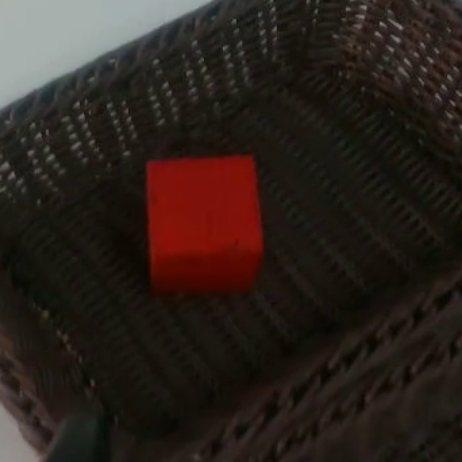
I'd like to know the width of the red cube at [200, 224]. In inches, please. 2.0 in.
